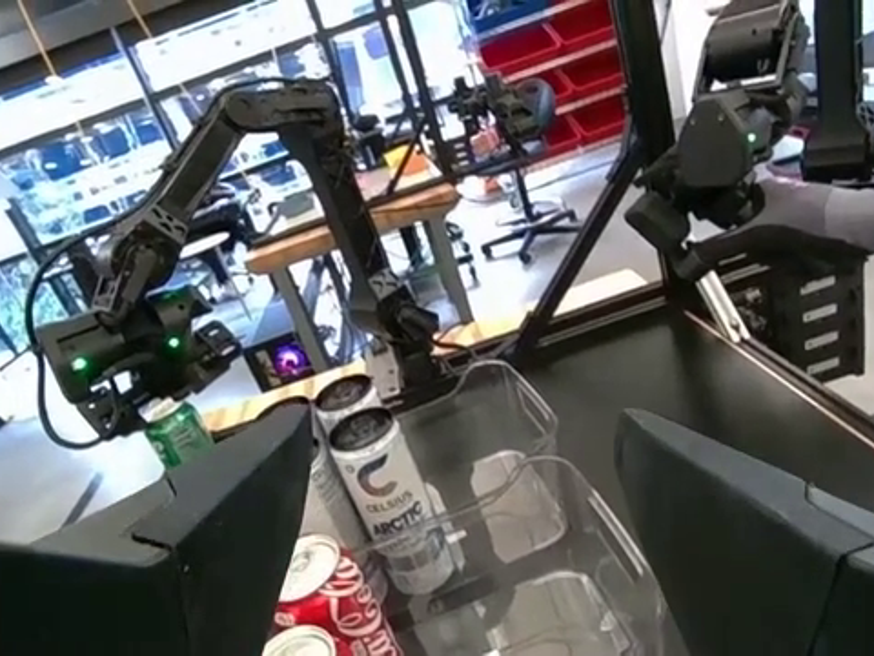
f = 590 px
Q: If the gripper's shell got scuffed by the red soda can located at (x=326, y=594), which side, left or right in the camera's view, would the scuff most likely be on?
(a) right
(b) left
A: b
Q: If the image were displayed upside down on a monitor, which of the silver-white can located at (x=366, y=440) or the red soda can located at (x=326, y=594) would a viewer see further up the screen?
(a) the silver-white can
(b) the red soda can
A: b
